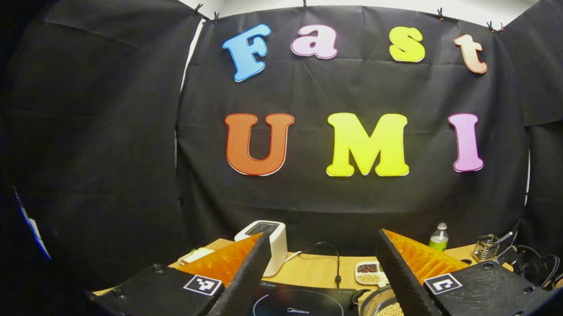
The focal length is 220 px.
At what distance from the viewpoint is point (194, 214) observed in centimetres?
92.8

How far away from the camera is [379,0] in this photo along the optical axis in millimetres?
891

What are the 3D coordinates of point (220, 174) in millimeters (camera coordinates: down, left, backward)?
(83, 274, -912)

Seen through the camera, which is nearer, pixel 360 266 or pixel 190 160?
pixel 360 266

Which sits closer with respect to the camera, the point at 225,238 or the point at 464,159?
the point at 464,159

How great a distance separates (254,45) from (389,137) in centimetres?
80.8

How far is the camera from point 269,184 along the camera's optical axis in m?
0.866

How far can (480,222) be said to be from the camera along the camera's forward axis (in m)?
0.556

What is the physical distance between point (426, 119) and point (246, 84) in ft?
2.664

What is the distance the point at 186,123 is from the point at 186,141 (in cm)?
10.2

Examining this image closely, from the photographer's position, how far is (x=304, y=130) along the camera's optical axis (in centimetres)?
84.6

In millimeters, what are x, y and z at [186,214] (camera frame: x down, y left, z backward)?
(306, 464, -909)

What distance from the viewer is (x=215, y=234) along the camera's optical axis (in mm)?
923

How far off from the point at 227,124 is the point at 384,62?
0.779 metres

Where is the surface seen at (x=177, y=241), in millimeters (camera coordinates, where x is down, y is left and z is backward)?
(443, 509, -835)

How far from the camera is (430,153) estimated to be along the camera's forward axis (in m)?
0.688

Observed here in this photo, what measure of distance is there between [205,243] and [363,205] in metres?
0.777

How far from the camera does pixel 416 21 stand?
0.719 metres

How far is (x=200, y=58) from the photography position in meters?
0.960

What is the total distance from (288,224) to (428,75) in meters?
0.985

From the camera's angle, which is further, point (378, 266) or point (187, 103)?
point (187, 103)

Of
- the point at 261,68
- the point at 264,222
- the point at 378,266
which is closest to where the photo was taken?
the point at 378,266

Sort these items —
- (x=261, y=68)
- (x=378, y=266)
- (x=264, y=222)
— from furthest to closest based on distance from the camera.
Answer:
(x=261, y=68) > (x=264, y=222) > (x=378, y=266)
